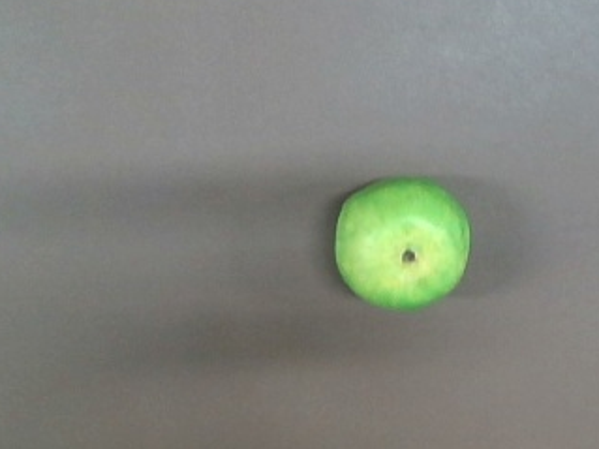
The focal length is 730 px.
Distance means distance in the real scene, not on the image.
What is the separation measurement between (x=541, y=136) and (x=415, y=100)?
7.9 centimetres

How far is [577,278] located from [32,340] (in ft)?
1.177

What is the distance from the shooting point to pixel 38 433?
520 mm

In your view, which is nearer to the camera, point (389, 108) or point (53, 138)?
point (389, 108)

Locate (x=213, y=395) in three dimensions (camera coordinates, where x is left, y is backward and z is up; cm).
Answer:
(5.6, -49.4, -11.4)

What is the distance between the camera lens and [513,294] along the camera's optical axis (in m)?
0.448

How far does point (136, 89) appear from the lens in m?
0.464

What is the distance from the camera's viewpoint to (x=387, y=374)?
0.472 m

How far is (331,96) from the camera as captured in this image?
0.445 metres

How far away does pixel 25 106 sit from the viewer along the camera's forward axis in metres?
0.477

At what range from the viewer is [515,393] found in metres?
0.460

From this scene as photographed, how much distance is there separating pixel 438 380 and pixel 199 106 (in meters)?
0.230

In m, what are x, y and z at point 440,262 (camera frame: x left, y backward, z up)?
(-0.077, -0.391, -0.021)

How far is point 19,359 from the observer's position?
51.1 centimetres

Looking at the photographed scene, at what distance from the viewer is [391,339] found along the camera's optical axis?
0.467 m

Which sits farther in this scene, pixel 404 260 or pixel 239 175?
pixel 239 175

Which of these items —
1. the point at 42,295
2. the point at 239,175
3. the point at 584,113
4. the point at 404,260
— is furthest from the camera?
the point at 42,295

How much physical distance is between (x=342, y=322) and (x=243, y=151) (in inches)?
4.93

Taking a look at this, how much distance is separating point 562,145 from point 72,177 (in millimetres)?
306

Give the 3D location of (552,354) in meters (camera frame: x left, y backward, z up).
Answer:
(-0.164, -0.451, -0.084)

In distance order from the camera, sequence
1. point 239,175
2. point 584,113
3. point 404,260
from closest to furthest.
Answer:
point 404,260 → point 584,113 → point 239,175

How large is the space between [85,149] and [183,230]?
7.7cm

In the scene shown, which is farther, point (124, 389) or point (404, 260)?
point (124, 389)
